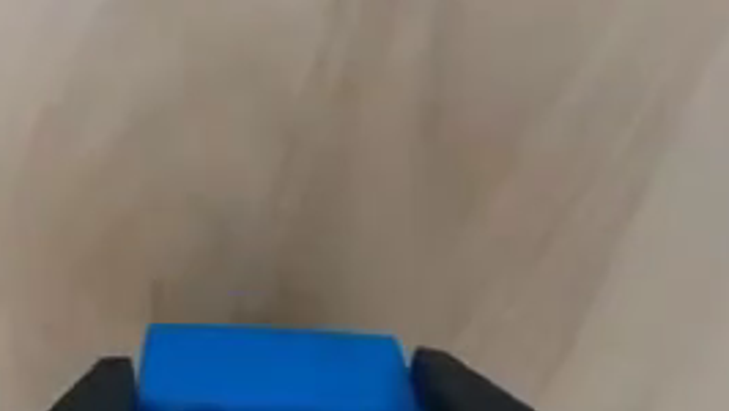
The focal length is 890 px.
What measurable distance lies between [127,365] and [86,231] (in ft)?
0.083

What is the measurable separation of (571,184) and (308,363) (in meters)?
0.048

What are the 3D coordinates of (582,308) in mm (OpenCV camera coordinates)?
(30, 15, 133)

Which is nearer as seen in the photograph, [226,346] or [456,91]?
[226,346]

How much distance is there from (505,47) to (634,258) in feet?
0.116

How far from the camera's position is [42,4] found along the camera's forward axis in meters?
0.109

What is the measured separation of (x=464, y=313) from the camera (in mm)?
130

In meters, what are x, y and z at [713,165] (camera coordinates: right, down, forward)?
(0.046, -0.005, 0.131)

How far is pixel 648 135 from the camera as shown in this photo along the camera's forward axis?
129 mm

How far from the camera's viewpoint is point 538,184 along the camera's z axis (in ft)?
0.418

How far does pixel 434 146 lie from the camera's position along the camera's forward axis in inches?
4.86

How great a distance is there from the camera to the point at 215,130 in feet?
0.384

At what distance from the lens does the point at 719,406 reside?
14.0cm

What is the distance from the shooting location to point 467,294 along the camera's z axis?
0.424 feet

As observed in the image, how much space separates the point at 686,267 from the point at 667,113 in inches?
0.87

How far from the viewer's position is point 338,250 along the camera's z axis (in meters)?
0.124

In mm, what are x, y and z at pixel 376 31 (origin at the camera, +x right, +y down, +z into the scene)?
(1, -22, 119)

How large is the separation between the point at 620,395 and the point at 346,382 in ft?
0.181

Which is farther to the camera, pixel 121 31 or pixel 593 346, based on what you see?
pixel 593 346

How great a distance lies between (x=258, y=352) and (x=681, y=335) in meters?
0.067
